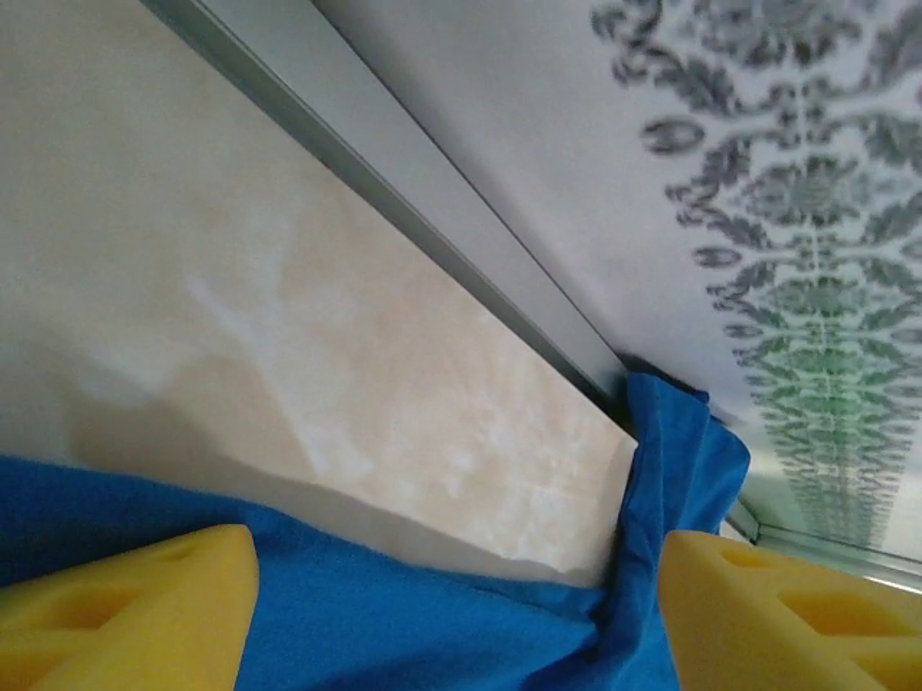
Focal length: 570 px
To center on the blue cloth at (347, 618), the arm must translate left.
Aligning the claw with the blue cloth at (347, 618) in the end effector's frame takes 0.023 m to the left and 0.032 m down.
